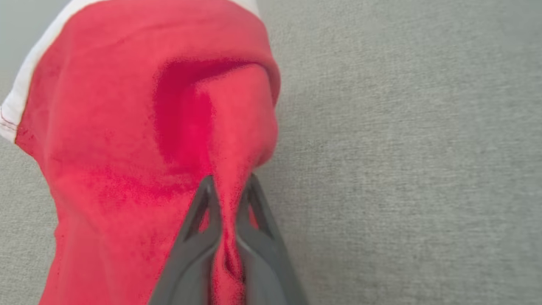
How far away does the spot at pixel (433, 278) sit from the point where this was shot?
14 centimetres
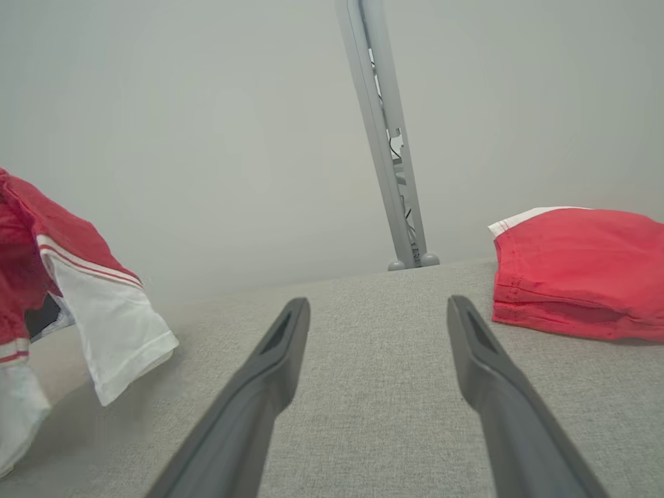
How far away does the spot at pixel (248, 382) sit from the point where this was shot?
8 centimetres
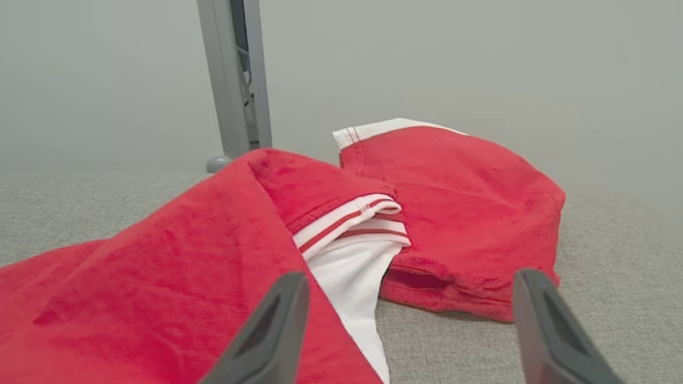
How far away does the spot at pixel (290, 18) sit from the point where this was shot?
64 centimetres
